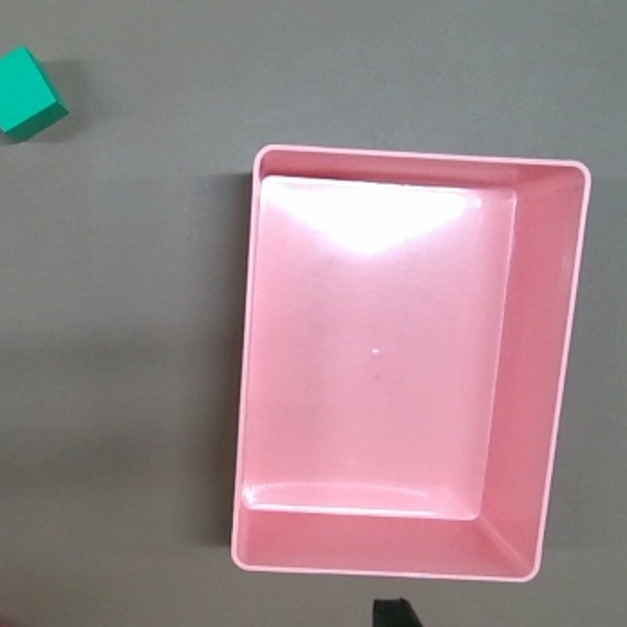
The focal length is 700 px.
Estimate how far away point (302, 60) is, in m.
0.575
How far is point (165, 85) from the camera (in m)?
0.579
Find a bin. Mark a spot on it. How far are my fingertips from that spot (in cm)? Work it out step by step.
Where the fingertips would meet: at (167, 611), depth ≈ 16.4 cm
Bin: at (418, 163), depth ≈ 52.4 cm
Ahead = object depth - fingertip depth = 52.4 - 16.4 = 36.0 cm
Right of the fingertips ≈ 16.4 cm
Down from the fingertips ≈ -20.5 cm
Distance = √(ahead² + right² + down²) = √(36.0² + 16.4² + (-20.5)²) = 44.6 cm
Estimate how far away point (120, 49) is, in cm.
57.5
